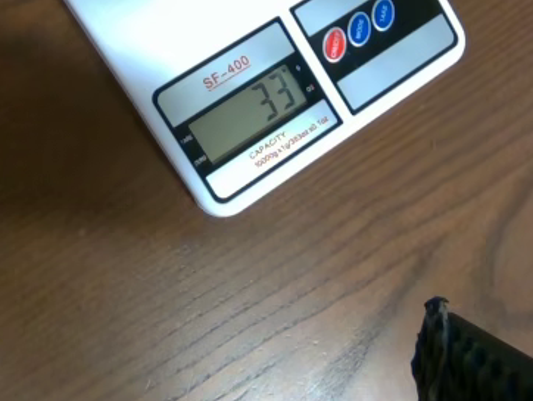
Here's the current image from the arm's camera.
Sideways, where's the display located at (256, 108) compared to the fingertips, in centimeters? 2.2 right
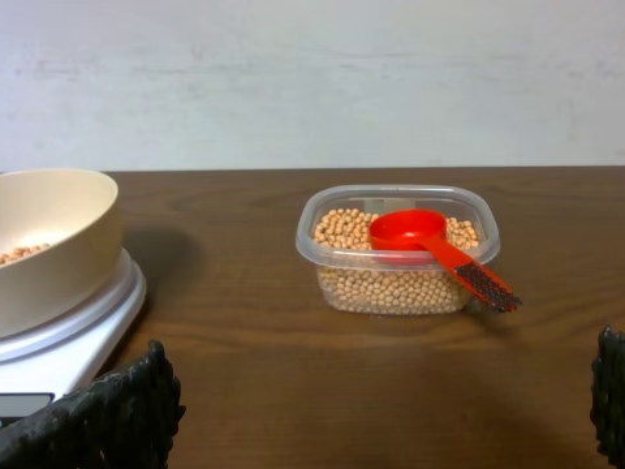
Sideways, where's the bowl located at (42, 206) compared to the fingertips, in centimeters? 28.9 left
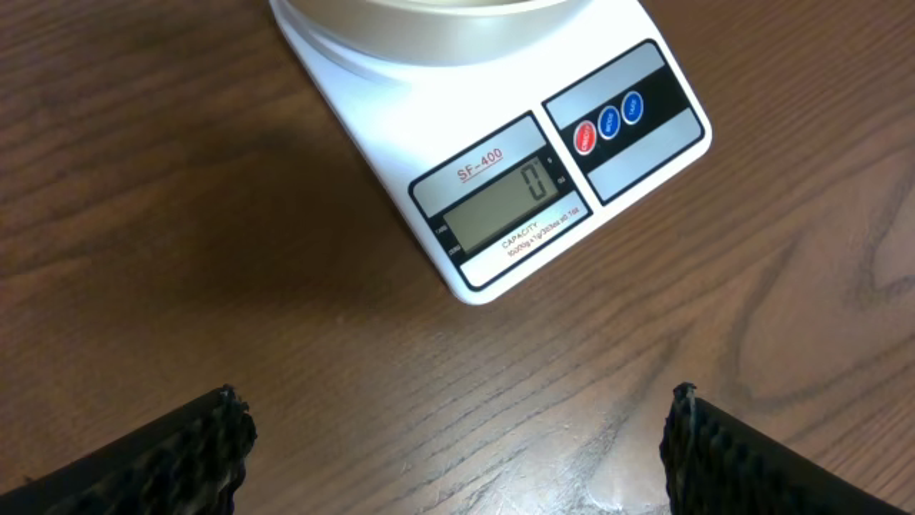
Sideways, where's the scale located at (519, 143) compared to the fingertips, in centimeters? 2.6 right
